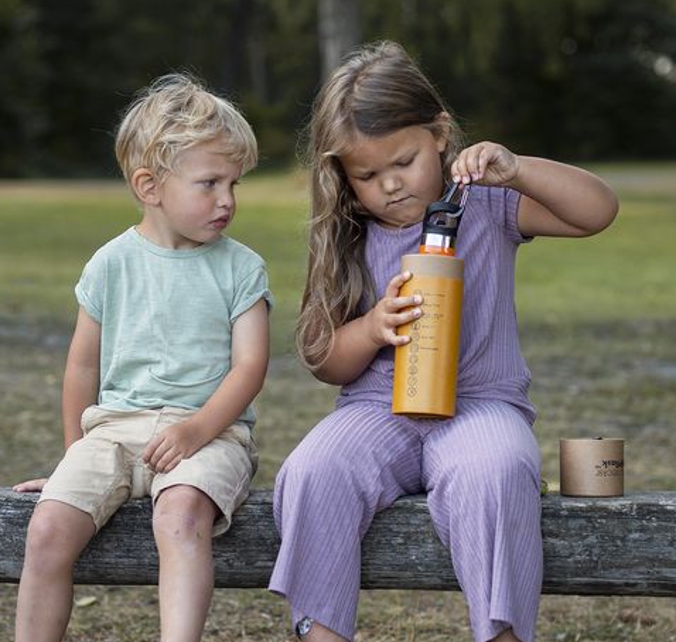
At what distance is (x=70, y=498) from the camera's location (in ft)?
8.78

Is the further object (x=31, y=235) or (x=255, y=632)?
(x=31, y=235)

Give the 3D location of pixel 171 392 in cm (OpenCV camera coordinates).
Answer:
(-34, 14, 293)

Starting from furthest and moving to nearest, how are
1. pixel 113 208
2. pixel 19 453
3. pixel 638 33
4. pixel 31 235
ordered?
pixel 638 33 > pixel 113 208 > pixel 31 235 > pixel 19 453

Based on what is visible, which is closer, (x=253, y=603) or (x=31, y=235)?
(x=253, y=603)

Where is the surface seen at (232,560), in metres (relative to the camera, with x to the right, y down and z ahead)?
(-0.20, 0.46, 2.76)

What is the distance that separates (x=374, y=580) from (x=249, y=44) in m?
43.8

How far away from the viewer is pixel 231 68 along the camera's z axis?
4128 cm

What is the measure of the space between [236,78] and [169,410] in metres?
39.5

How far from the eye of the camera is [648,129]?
40100 millimetres

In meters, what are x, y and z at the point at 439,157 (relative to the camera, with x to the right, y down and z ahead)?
(0.21, -0.34, 3.00)

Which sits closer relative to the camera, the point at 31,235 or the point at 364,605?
the point at 364,605

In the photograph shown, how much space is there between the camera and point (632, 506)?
103 inches

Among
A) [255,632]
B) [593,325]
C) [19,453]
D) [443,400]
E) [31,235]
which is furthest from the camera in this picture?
[31,235]

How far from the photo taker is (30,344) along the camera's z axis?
7788mm

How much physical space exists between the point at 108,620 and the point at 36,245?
413 inches

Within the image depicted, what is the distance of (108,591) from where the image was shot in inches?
163

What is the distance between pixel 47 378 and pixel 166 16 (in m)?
31.8

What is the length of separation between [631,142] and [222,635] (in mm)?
38087

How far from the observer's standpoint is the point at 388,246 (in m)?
3.03

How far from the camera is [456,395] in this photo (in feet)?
9.44

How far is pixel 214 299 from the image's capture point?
2957 millimetres

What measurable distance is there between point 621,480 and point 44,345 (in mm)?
5465
